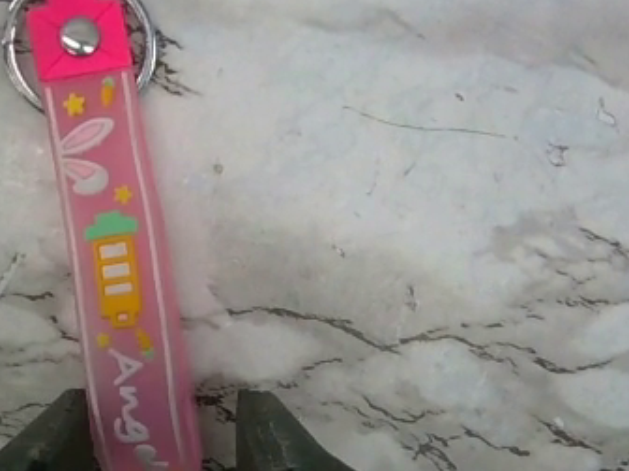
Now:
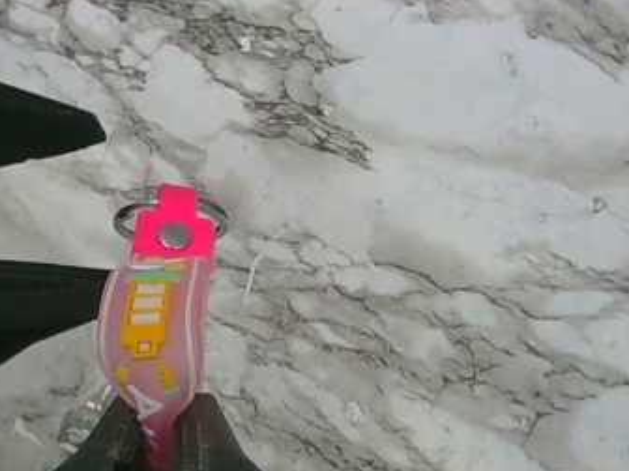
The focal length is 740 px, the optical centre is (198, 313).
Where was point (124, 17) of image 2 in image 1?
out of view
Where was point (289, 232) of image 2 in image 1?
[25, 272]
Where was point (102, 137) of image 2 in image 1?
moved
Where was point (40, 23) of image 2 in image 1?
out of view
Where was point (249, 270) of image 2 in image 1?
out of view
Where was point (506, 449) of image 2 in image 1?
out of view
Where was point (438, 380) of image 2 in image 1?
out of view
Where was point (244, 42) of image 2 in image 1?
out of view
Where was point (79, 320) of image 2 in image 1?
moved
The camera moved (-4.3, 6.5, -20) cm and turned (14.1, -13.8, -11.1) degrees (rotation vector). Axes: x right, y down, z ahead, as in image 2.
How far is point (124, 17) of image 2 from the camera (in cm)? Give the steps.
Match in image 1: out of view, so can't triangulate
Depth by eye ≈ 38.8 cm
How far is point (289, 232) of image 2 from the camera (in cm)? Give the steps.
Match in image 1: (25, 272)
Lens distortion: small
Without the rotation = (25, 272) rotated by (-14.1, 13.8, 11.1) degrees = (198, 439)
Disparity in y = 439 - 232 = 207 px
Pixels from centre = 439 - 313 = 126 px
Depth = (focal length * move down - pixels from centre * move ahead) / disparity = (740 * 6.5 - 126 * (-20)) / 207 = (4810 - (-2520)) / 207 = 7330 / 207 = 35.4 cm
